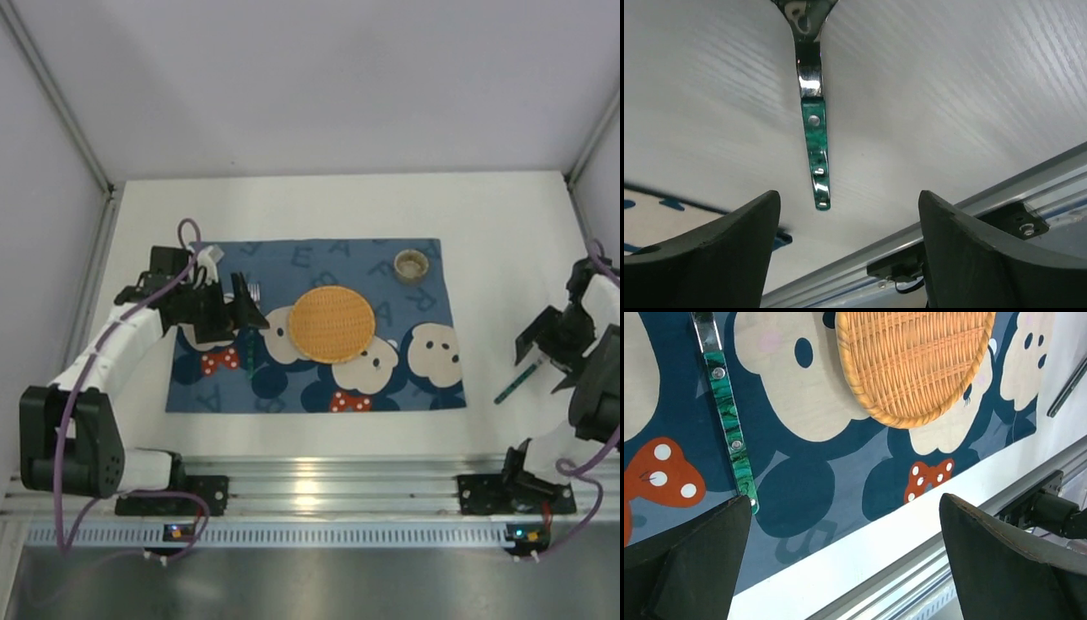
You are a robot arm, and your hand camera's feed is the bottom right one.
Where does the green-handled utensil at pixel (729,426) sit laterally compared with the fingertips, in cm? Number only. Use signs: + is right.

-7.0

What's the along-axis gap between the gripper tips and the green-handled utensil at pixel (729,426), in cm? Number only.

6.4

